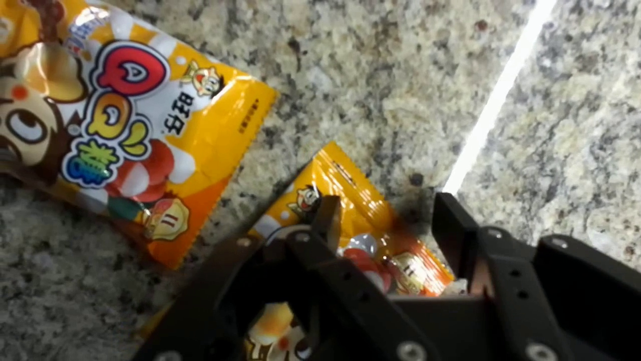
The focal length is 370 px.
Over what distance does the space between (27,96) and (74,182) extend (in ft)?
0.11

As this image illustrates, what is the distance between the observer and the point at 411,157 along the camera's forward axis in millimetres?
172

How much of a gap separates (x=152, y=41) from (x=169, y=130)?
1.35 inches

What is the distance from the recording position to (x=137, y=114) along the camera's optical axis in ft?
0.48

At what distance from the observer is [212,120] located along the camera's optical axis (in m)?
0.15

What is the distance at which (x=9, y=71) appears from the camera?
134 mm

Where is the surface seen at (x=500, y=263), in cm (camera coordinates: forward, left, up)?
(10.2, -4.9, -2.3)

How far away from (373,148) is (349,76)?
0.03m

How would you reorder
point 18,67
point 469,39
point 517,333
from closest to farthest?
1. point 517,333
2. point 18,67
3. point 469,39

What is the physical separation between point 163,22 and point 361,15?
0.274ft

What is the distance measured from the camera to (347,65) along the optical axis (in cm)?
16.3

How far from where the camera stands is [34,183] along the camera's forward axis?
0.466 feet

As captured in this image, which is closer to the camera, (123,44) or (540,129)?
(123,44)

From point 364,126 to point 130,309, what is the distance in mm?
139

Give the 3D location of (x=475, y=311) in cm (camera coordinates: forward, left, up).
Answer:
(9.3, -3.8, -3.3)

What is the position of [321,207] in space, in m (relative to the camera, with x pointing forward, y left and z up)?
(0.151, 0.001, -0.011)

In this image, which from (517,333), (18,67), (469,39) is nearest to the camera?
(517,333)

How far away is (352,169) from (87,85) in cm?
11.2

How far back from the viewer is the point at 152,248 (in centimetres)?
15.9

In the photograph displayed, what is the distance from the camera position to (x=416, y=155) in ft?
0.56

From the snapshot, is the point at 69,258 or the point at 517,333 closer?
the point at 517,333

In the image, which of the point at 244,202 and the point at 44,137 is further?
the point at 244,202

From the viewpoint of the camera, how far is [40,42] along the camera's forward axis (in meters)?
0.14
